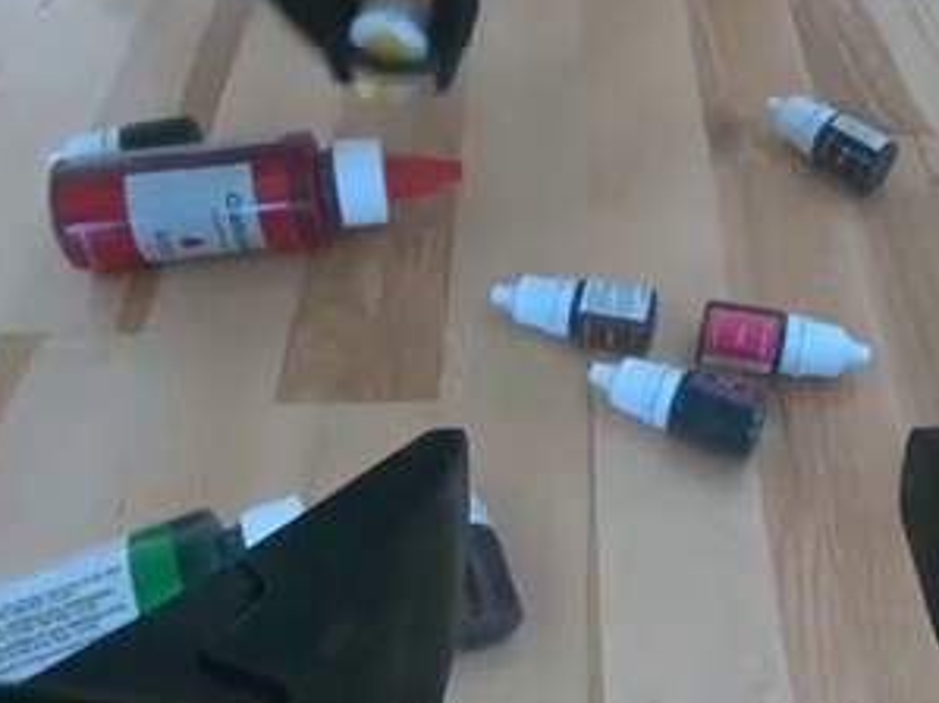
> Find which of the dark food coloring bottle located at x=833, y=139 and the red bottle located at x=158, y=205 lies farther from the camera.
The dark food coloring bottle
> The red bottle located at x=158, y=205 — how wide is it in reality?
0.032m
